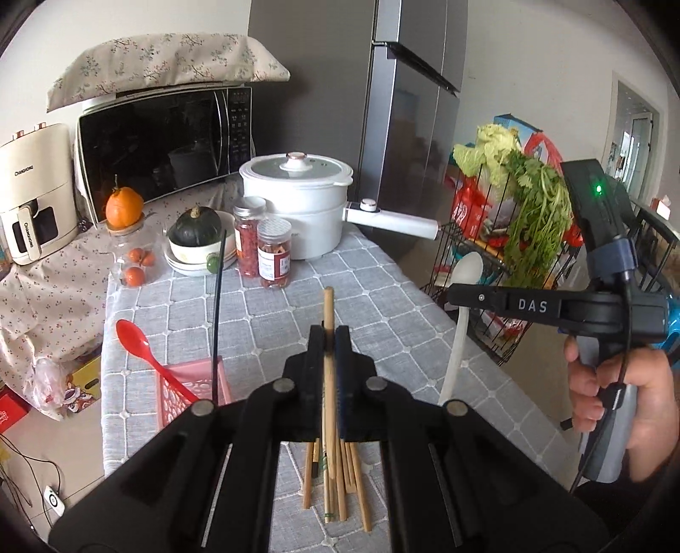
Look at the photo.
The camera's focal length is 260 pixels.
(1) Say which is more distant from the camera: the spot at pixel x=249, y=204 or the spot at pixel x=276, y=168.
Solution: I'd go with the spot at pixel x=276, y=168.
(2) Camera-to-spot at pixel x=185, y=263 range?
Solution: About 44.4cm.
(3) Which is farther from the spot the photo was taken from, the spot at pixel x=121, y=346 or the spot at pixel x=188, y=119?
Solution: The spot at pixel x=188, y=119 is further.
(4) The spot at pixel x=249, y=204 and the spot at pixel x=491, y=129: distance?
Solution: Best guess: 44.7cm.
